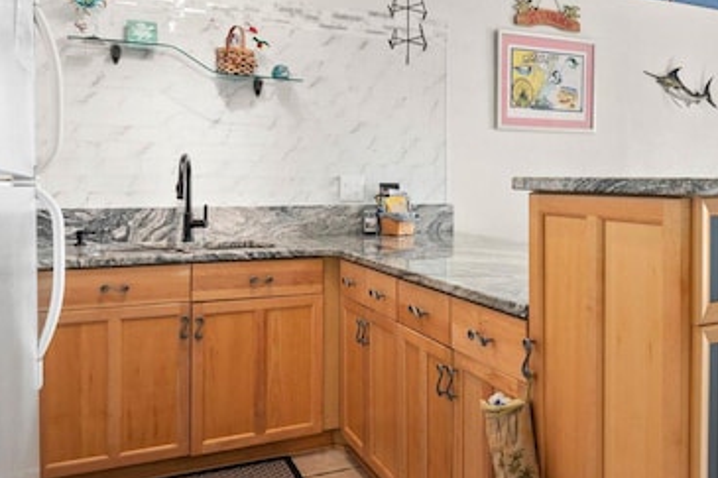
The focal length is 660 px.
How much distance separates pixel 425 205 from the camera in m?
3.78

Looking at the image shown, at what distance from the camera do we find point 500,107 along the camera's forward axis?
3913 millimetres

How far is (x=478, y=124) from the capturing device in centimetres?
390

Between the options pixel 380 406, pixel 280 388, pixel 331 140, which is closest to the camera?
pixel 380 406

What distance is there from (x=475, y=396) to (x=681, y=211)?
88 centimetres

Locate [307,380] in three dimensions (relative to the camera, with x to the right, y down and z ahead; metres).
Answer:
(-0.21, 0.62, 3.03)

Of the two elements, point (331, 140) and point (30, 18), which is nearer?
point (30, 18)

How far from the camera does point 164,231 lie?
3364 mm

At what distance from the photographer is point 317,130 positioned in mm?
3554

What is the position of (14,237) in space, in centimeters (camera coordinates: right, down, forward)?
(-66, -1, 138)

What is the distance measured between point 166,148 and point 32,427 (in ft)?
6.17

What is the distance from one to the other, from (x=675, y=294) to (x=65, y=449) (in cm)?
240

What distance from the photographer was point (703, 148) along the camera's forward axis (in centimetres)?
456

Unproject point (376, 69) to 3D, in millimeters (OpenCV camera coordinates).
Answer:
(105, -946, 3636)

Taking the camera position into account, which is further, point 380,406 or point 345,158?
point 345,158

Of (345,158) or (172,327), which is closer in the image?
(172,327)

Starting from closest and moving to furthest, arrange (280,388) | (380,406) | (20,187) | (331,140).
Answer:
1. (20,187)
2. (380,406)
3. (280,388)
4. (331,140)

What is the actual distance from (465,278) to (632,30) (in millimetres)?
3121

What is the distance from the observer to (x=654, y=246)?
120 cm

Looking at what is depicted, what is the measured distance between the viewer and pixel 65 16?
3.16 metres

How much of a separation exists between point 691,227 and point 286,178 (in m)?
2.60

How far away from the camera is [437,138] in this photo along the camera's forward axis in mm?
3784

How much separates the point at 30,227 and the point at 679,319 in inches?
57.7
